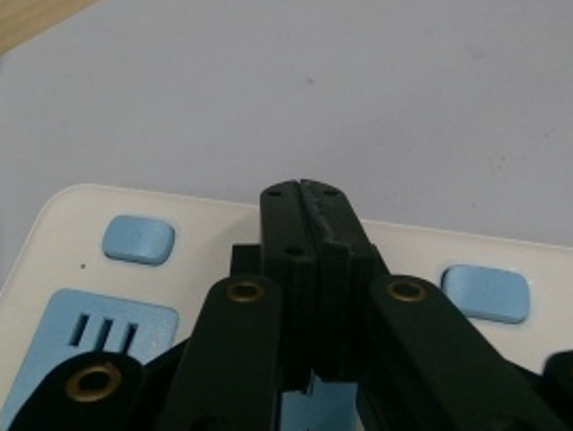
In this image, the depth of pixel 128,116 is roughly 179 millimeters.
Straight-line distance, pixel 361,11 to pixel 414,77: 44 millimeters.
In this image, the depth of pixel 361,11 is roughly 200 millimeters.
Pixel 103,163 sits 168 millimeters from the camera.
